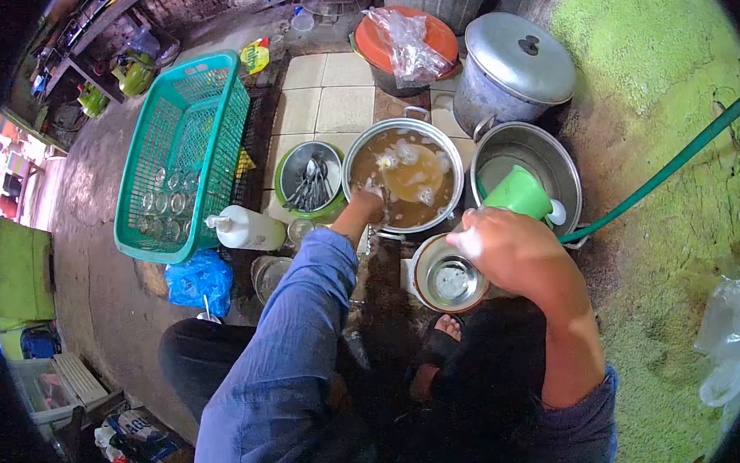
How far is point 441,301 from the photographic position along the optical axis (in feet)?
2.09

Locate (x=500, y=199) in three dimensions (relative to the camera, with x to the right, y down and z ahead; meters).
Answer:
(0.271, -0.066, 0.495)

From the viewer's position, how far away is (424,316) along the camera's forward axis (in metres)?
0.71

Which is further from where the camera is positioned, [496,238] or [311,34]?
[311,34]

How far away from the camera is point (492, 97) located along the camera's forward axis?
559mm

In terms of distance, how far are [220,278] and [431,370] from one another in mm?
616

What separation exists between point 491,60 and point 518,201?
0.33 m

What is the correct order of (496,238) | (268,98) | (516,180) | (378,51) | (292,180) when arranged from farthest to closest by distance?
(268,98) > (292,180) > (378,51) > (516,180) > (496,238)

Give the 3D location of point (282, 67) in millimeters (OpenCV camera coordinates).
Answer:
(-356, -639, 838)

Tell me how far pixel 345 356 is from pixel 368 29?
3.073 feet

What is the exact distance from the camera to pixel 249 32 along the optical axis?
2.765ft

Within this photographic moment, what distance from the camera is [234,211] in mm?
576

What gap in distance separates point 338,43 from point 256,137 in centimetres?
50.9

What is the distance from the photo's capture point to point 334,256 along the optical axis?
386 millimetres

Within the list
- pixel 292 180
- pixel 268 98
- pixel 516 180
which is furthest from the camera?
pixel 268 98

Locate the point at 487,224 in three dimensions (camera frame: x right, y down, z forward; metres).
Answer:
(0.113, -0.007, 0.233)

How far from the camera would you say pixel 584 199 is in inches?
21.04

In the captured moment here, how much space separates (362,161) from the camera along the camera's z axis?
0.66 m

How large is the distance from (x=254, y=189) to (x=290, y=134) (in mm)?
238

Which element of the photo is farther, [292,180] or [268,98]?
[268,98]

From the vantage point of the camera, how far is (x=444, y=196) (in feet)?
2.07

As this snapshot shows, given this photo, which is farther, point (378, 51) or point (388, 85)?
point (388, 85)

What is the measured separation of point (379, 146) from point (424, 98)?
1.137ft
